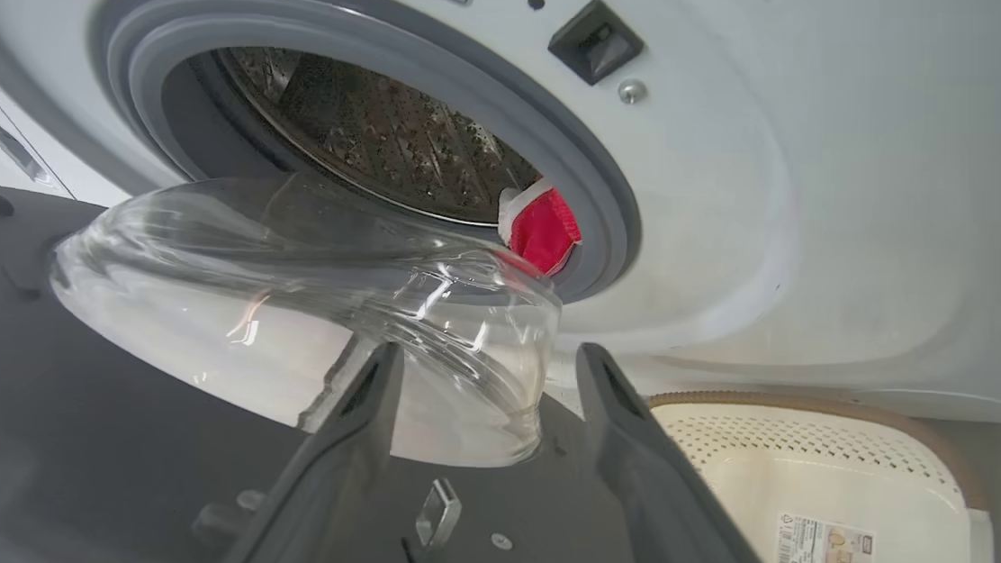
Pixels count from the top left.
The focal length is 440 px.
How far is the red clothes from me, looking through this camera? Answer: about 36.3 centimetres
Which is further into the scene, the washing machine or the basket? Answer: the basket
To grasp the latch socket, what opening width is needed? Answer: about 2.3 centimetres
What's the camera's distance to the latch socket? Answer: about 14.4 centimetres
